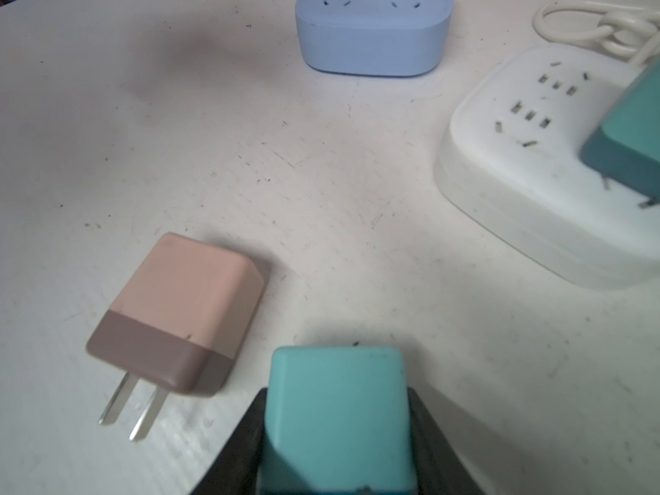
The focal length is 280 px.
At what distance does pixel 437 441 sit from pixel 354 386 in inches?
0.93

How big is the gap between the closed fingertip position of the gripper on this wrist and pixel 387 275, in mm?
51

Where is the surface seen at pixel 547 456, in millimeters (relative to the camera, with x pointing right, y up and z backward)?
(71, -63, -89)

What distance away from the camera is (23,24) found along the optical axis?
254 millimetres

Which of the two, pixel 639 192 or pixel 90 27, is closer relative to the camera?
pixel 639 192

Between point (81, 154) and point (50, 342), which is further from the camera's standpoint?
point (81, 154)

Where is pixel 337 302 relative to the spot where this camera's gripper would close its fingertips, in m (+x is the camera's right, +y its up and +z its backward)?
(0.002, 0.027, -0.022)

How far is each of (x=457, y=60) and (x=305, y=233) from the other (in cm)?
15.4

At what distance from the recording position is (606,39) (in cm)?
16.7

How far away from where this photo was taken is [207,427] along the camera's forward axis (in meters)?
0.102

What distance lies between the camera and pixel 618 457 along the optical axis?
87mm

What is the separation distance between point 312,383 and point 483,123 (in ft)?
0.373

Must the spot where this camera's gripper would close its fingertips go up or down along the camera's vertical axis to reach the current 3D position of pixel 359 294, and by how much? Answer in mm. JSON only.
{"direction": "up", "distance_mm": 30}

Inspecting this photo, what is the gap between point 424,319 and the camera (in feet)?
0.364

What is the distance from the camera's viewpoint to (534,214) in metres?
0.100

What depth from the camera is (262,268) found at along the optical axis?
12.7cm

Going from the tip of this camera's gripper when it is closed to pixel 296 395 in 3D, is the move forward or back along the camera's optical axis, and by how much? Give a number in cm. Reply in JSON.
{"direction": "back", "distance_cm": 1.9}

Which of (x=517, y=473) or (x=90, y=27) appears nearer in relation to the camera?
(x=517, y=473)

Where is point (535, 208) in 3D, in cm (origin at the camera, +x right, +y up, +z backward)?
(7.4, 1.3, -9.8)

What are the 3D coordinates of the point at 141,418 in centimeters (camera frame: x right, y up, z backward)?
(-6.3, -5.4, -9.6)

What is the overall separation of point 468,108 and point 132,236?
0.551ft

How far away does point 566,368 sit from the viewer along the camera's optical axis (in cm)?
9.9

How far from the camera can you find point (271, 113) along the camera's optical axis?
17.3 cm

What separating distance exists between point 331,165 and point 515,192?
0.286 feet

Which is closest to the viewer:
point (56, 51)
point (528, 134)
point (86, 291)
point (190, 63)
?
point (528, 134)

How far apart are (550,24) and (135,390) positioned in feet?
1.038

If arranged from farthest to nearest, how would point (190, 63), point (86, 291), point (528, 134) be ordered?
point (190, 63), point (86, 291), point (528, 134)
